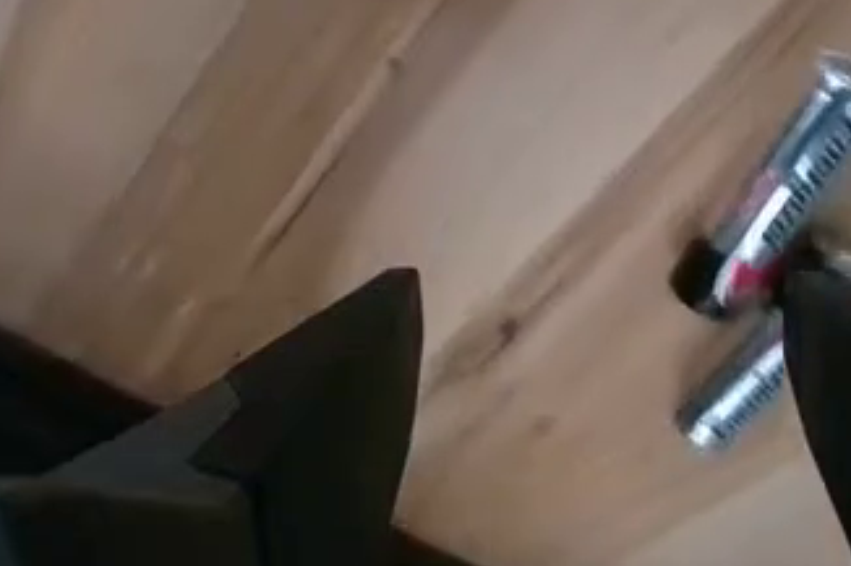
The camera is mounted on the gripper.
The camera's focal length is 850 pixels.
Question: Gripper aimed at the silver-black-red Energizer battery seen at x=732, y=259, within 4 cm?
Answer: yes

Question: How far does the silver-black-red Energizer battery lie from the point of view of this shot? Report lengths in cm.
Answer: 15.0

